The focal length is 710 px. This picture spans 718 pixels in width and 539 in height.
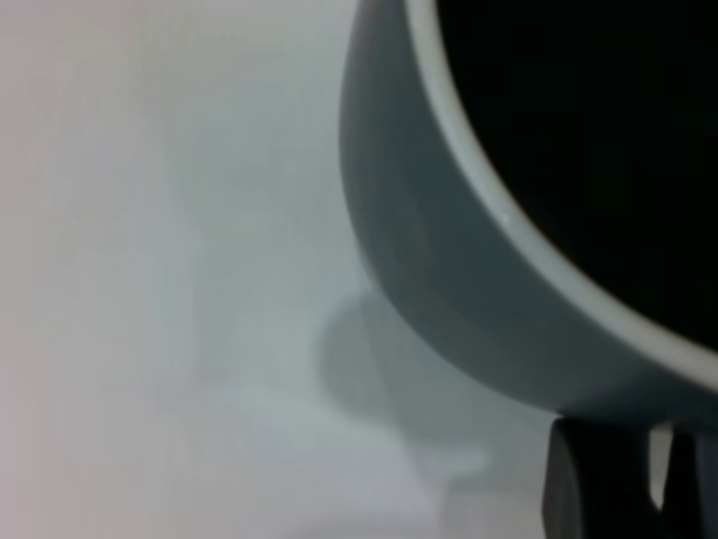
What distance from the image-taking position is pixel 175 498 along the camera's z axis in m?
0.155

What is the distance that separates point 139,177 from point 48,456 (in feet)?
0.209

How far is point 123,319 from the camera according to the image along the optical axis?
15.7 cm

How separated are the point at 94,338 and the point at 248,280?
3.6 cm

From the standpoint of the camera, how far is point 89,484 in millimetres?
154

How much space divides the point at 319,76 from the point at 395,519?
0.101 metres

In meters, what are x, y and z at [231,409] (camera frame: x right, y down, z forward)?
(-0.028, 0.031, 0.158)

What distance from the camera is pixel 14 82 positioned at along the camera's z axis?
0.160 m

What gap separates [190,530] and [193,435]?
2.0 centimetres

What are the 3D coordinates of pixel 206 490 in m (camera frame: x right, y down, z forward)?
(-0.033, 0.048, 0.156)

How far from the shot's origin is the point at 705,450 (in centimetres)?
11.4

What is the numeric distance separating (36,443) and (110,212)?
0.052m

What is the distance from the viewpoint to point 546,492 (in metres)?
0.127

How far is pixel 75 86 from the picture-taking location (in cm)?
16.0

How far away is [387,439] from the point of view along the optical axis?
0.160m

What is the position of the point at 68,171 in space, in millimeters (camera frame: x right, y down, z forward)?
(-64, -22, 159)

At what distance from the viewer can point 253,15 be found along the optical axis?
0.539ft
